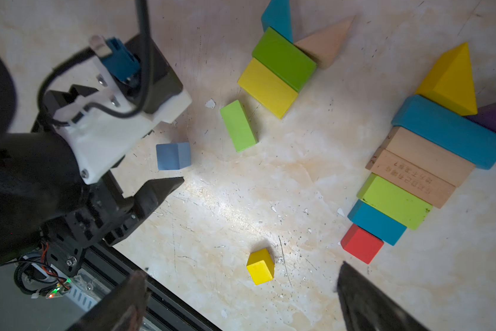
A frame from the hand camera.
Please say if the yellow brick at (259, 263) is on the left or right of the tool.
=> Right.
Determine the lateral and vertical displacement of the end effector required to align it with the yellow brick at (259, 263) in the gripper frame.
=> Right by 2.0 centimeters, down by 11.6 centimeters.
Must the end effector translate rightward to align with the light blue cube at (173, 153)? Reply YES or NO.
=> NO.
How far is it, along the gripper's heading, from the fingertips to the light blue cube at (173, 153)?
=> 15.7 centimeters.
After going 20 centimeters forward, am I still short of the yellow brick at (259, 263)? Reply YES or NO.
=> NO.
